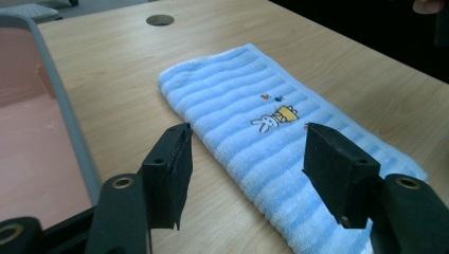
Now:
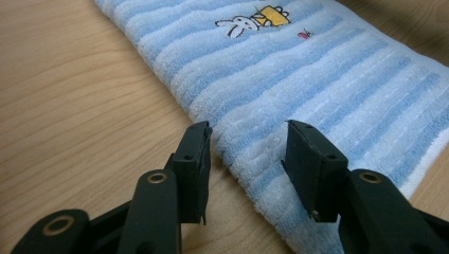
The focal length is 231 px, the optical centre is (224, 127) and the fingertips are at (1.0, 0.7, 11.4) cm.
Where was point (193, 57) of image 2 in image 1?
[241, 148]
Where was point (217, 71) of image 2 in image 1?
[256, 157]
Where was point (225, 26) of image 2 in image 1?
[257, 125]
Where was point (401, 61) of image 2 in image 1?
[373, 148]
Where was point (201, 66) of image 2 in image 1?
[246, 154]
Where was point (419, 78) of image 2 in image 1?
[385, 161]
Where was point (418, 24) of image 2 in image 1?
[386, 116]
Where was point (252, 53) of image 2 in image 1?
[276, 144]
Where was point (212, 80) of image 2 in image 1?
[254, 164]
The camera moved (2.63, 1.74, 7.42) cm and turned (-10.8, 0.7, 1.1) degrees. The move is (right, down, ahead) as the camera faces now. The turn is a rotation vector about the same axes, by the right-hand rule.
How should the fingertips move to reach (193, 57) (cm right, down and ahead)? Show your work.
Match in image 1: (241, 148)
Lens distortion: small
With the camera's turn undone = (241, 148) rotated by (10.8, -0.7, -1.1) degrees = (238, 104)
Disparity in y = 104 − 57 = 47 px
Pixels from centre = 104 − 127 = -23 px
Depth = (focal length × move down − pixels from centre × move ahead) / disparity = (231 × 1.74 − (-23) × 7.42) / 47 = (401.94 − (-170.66)) / 47 = 572.6 / 47 = 12.2 cm
Right of the camera = (x − centre x) × depth / focal length = (193 − 224) × 12.2 / 231 = -1.6 cm
Down from the camera = (y − centre y) × depth / focal length = (57 − 127) × 12.2 / 231 = -3.7 cm
Offset = (right, down, depth) − fingertips = (-1.6, -3.7, 12.2) − (1.0, 0.7, 11.4) = (-2.6, -4.4, 0.8) cm
Is that point where the fingertips would close? no
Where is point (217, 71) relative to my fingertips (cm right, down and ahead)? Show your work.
Match in image 1: (256, 157)
Lens distortion: small
With the camera's turn undone = (256, 157) rotated by (10.8, -0.7, -1.1) degrees = (253, 113)
Disparity in y = 113 − 71 = 42 px
Pixels from centre = 113 − 127 = -14 px
Depth = (focal length × move down − pixels from centre × move ahead) / disparity = (231 × 1.74 − (-14) × 7.42) / 42 = (401.94 − (-103.88)) / 42 = 505.82 / 42 = 12.0 cm
Right of the camera = (x − centre x) × depth / focal length = (217 − 224) × 12.0 / 231 = -0.4 cm
Down from the camera = (y − centre y) × depth / focal length = (71 − 127) × 12.0 / 231 = -2.9 cm
Offset = (right, down, depth) − fingertips = (-0.4, -2.9, 12.0) − (1.0, 0.7, 11.4) = (-1.4, -3.6, 0.6) cm
Is that point where the fingertips would close? no
